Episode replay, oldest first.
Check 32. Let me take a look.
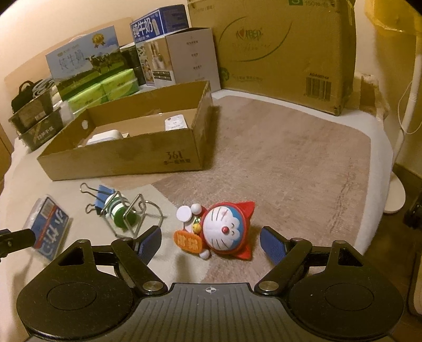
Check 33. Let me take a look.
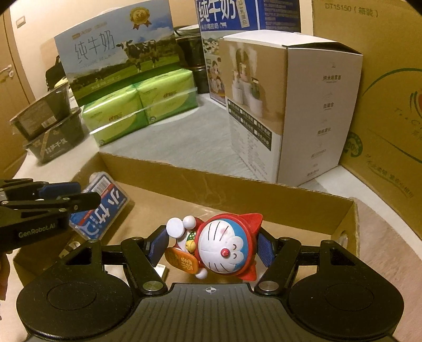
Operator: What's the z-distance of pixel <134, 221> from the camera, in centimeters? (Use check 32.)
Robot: Close to 22.1cm.
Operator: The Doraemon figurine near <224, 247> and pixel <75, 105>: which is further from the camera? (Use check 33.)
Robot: That's pixel <75, 105>.
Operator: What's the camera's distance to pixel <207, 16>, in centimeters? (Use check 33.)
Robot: 30.3cm, roughly.
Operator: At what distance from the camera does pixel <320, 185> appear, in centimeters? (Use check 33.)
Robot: Approximately 24.8cm.
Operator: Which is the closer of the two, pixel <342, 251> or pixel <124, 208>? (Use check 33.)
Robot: Pixel <342, 251>.
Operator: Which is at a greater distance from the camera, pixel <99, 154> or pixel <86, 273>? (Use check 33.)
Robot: Pixel <99, 154> is further away.
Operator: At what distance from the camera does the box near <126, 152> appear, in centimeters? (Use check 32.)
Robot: About 25.2cm.
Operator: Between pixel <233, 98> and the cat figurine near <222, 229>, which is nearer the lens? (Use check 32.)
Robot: The cat figurine near <222, 229> is the nearer one.
